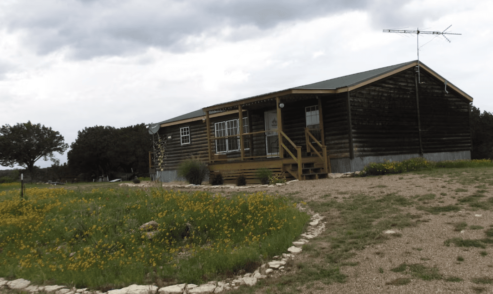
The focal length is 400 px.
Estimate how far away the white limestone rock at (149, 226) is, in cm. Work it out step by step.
Opposite edges: (138, 227), (158, 224)
True size ≈ 37.7 cm
Size in the image = √((158 − 138)² + (227 − 224)²) = 20 px
Distance = focal length × true size / size in the image = 400 × 37.7 / 20 = 754.0 cm
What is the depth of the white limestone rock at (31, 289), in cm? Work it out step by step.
Opposite edges: (22, 289), (42, 290)
True size ≈ 27.2 cm
Size in the image = √((42 − 22)² + (290 − 289)²) = 20 px
Distance = focal length × true size / size in the image = 400 × 27.2 / 20 = 544.0 cm
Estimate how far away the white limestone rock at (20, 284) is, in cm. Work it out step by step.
Opposite edges: (8, 286), (30, 281)
True size ≈ 32.4 cm
Size in the image = √((30 − 8)² + (286 − 281)²) = 23 px
Distance = focal length × true size / size in the image = 400 × 32.4 / 23 = 563.5 cm
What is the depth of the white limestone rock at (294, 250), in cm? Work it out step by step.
Opposite edges: (287, 248), (301, 251)
True size ≈ 20.5 cm
Size in the image = √((301 − 287)² + (251 − 248)²) = 14 px
Distance = focal length × true size / size in the image = 400 × 20.5 / 14 = 585.7 cm
